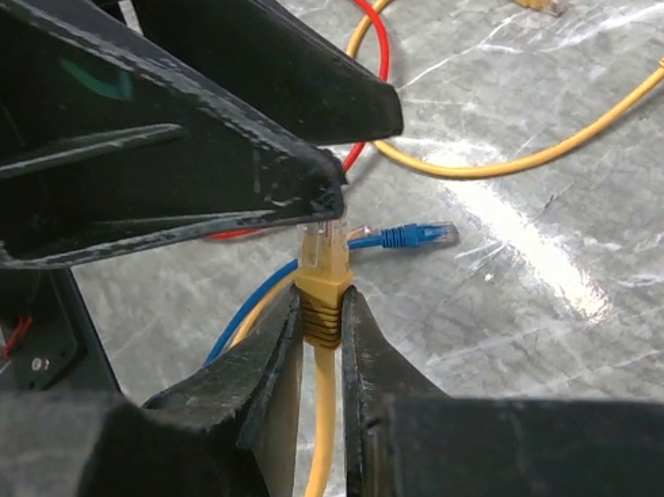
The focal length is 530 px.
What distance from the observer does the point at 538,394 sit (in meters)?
0.273

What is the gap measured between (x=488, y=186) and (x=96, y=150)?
0.248 metres

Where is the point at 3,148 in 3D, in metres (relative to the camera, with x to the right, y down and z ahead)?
(-0.074, -0.023, 0.120)

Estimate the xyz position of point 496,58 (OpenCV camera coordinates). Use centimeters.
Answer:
(10.6, -12.2, 33.7)

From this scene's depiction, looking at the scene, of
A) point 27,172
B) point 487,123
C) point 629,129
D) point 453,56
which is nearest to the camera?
point 27,172

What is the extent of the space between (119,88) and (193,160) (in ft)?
0.066

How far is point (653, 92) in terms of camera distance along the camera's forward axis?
0.941ft

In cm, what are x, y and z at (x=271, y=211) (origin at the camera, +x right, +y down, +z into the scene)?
(-1.3, -0.8, 11.1)

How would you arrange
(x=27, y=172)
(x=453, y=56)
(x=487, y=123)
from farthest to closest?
(x=453, y=56) → (x=487, y=123) → (x=27, y=172)

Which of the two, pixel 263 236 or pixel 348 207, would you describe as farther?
pixel 263 236

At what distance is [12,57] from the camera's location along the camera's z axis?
112 millimetres

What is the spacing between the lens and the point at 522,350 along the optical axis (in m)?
0.282

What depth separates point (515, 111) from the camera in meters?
0.321

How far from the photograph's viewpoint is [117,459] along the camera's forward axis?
38 millimetres

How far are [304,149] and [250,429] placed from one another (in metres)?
0.056

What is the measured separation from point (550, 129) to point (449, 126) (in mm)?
62

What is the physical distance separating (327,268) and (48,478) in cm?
10.6

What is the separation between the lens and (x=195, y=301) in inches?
15.54

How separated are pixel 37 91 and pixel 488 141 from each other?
0.264 meters

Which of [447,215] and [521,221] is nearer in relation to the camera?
[521,221]

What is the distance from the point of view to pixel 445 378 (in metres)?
0.296

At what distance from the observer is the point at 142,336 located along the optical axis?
16.11 inches

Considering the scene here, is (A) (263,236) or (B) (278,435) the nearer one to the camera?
(B) (278,435)
